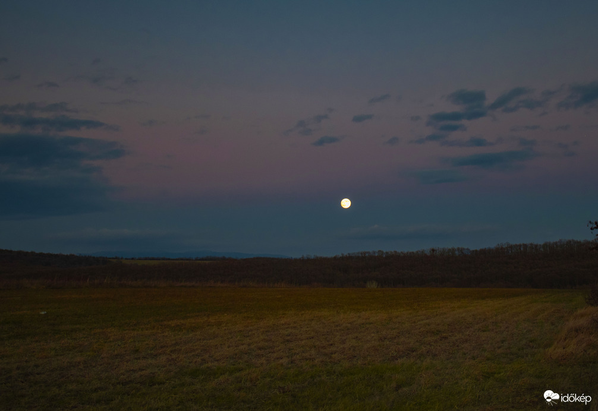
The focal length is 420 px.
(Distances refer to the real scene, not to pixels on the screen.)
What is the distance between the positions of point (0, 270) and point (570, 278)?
2895 inches

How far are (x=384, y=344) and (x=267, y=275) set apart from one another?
164 ft

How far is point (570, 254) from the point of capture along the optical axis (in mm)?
64812

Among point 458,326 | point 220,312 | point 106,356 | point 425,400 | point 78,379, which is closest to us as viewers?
point 425,400

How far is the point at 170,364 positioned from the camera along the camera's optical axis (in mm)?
9570

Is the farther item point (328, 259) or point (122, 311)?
point (328, 259)

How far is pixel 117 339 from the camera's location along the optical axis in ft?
42.2

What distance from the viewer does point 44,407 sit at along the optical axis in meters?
6.82

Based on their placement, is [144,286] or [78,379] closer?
[78,379]

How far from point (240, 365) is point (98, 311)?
13632 millimetres

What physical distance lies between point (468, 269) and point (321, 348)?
186 ft

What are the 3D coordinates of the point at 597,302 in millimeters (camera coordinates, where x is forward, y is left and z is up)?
(16656, -11709, -3810)

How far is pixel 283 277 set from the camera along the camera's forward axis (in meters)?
59.6

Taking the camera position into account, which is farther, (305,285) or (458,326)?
(305,285)

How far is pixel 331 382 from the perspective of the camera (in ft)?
26.4

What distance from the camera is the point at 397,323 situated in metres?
15.4

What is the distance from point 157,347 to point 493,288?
123 ft

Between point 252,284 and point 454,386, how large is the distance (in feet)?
128

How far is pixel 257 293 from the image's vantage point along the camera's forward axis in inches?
1345

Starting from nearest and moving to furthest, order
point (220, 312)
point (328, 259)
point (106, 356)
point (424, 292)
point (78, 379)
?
point (78, 379) → point (106, 356) → point (220, 312) → point (424, 292) → point (328, 259)

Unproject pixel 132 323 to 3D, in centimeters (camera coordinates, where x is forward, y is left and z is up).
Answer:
(1617, 632, -451)

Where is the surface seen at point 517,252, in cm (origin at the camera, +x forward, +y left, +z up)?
(7050, -3624, -774)

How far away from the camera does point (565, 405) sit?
251 inches
